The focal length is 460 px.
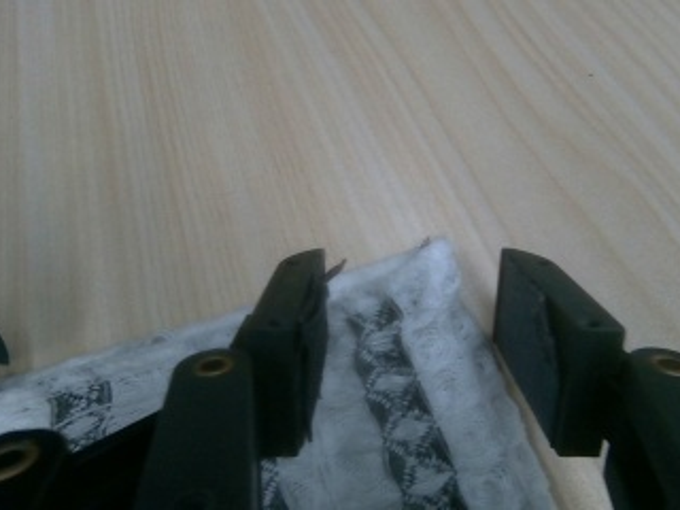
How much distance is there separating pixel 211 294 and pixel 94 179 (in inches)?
2.13

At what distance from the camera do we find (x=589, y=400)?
66 millimetres

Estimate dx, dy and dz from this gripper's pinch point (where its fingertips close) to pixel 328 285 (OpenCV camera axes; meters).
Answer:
(-0.019, 0.001, 0.002)

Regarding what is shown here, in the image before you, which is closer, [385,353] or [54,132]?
[385,353]

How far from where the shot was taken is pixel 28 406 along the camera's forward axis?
0.110m

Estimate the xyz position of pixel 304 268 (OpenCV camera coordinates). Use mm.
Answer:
(-6, 3, 88)

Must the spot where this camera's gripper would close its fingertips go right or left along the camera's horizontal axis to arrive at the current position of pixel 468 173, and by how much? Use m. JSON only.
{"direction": "right", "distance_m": 0.020}

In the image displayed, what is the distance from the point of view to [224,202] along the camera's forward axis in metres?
0.131

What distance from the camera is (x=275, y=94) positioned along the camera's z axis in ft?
0.484

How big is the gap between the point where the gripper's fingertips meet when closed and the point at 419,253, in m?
0.010

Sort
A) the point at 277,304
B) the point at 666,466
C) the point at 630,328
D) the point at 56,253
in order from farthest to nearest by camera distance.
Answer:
the point at 56,253 → the point at 630,328 → the point at 277,304 → the point at 666,466

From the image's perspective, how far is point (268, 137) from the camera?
140 mm

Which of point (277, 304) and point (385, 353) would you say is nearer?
point (277, 304)

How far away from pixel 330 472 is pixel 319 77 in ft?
0.377

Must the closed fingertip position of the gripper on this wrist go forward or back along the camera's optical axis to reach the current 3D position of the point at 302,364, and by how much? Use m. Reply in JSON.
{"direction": "back", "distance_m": 0.037}

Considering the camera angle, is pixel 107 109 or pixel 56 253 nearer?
pixel 56 253

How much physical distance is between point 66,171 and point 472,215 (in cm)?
11.9

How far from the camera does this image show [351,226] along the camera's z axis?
124mm

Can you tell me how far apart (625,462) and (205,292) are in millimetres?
96

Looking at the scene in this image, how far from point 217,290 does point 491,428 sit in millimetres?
73

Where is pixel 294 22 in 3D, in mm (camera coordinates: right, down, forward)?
(-16, -81, 161)

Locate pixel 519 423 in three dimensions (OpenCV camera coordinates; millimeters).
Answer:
(39, 37, 98)

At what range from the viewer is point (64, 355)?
11.6 cm

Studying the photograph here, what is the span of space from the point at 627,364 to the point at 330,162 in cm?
9.4

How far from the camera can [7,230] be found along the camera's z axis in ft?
0.438

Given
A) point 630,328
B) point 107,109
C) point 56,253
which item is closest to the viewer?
point 630,328

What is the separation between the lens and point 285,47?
0.512 ft
